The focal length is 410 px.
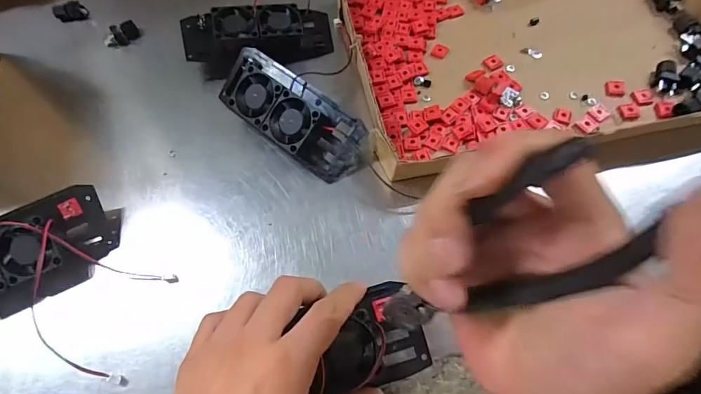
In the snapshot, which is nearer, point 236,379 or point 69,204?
point 236,379

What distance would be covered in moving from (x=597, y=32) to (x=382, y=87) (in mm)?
212

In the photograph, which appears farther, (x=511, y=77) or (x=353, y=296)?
(x=511, y=77)

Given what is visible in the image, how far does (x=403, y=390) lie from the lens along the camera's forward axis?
0.269 metres

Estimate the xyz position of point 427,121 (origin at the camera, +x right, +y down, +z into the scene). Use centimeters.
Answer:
(6.3, -6.3, 34.5)

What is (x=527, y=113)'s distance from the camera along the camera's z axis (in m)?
0.350

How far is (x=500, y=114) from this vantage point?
1.147 feet

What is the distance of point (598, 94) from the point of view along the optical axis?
0.361 meters

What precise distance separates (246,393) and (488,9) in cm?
39.4

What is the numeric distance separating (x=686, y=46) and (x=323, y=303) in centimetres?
38.5

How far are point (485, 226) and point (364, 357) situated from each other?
0.108 meters

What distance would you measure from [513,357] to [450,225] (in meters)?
0.069

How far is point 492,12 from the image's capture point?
40.4 cm

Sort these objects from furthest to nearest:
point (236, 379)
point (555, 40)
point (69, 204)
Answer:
point (555, 40), point (69, 204), point (236, 379)

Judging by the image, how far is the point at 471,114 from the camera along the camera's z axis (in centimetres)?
35.1

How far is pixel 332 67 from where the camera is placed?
386 millimetres

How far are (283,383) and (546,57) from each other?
1.164 ft

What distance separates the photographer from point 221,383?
7.83 inches

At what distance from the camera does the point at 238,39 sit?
36.0 cm

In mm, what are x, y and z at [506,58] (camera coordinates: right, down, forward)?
(141, -126, 381)

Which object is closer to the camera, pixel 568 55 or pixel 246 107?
pixel 246 107

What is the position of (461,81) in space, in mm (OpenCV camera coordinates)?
(97, -103, 370)

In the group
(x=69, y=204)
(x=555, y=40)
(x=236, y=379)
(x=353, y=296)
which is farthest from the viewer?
(x=555, y=40)
